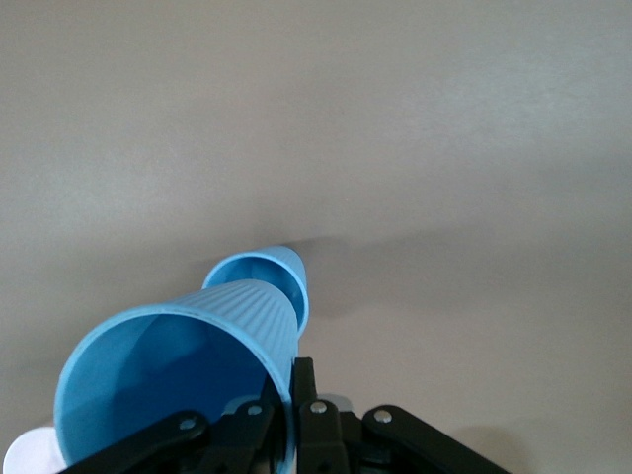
Please determine how far apart the held cup near 179,384 and the point at 549,258 are. Tell me briefly.
Around 350 mm, point to point.
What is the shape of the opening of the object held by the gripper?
The opening is round.
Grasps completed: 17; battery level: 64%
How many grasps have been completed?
A total of 17 grasps have been completed.
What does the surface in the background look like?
It is a plain, smooth, greyish-beige surface.
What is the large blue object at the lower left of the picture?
A blue cup
At what distance from the camera does the held cup near 179,384 appear? Tell me briefly.
It's 187 mm away.
Q: distance between the point at 274,48 and the point at 327,103? Tell me briefly.
Roughly 71 mm.
